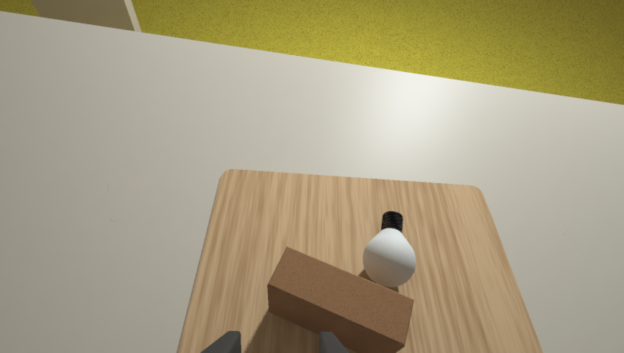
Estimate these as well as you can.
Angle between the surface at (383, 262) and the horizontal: 41 deg
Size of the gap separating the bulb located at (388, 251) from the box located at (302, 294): 1.8 cm
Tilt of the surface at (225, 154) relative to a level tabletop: 0 deg
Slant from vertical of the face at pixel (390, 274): 32 deg
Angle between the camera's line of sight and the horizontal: 51 deg
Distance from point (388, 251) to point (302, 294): 7.2 cm
